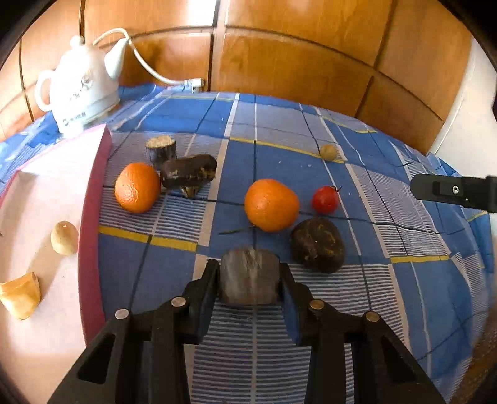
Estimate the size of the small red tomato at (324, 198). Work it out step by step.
Actual size ~ 2.6 cm
Endpoints: (323, 186), (327, 214)
Size in pixels = sqrt((327 - 323)**2 + (214 - 186)**2) = 28 px
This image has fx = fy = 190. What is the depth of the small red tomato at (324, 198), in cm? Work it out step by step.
Depth = focal length * actual size / size in pixels = 190 * 2.6 / 28 = 17.6 cm
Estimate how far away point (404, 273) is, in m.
0.139
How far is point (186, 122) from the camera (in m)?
0.243
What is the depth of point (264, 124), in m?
0.270
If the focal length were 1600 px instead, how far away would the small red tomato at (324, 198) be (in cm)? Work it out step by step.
Depth = focal length * actual size / size in pixels = 1600 * 2.6 / 28 = 148.6 cm
